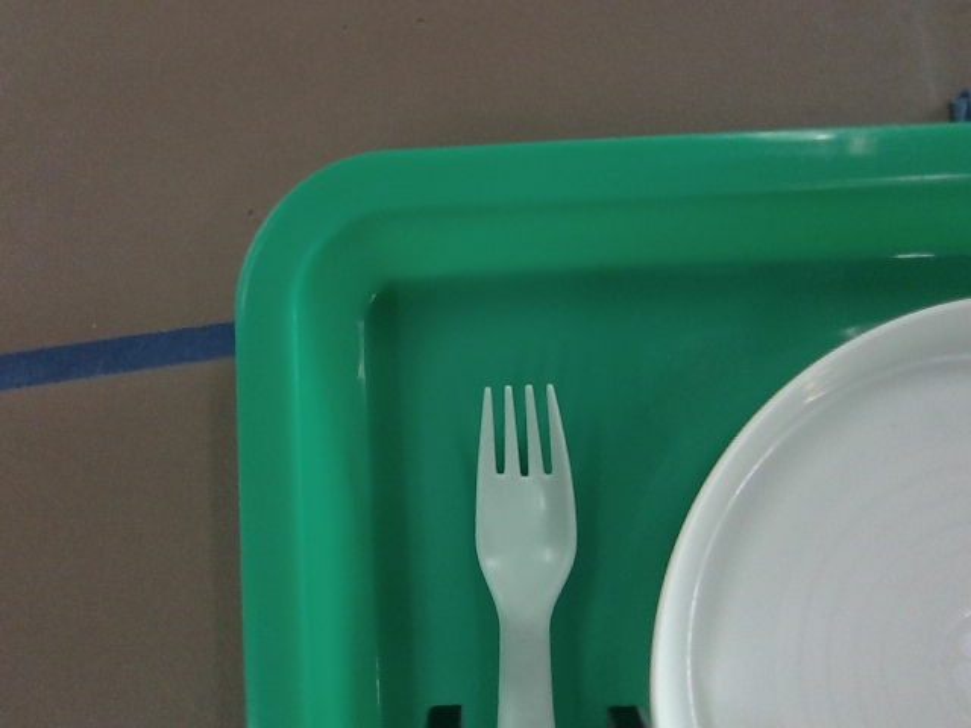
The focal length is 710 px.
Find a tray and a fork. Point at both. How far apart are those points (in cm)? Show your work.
Tray: pixel (665, 276), depth ≈ 19.5 cm
Fork: pixel (524, 511), depth ≈ 18.4 cm
Gap across the image ≈ 7.4 cm
Depth gap = 19.5 - 18.4 = 1.1 cm
Straight-line distance = sqrt(gap across the image^2 + depth gap^2) = sqrt(7.4^2 + 1.1^2) = 7.5 cm
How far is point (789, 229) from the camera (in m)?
0.18
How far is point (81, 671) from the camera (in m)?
0.19
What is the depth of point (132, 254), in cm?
20.1
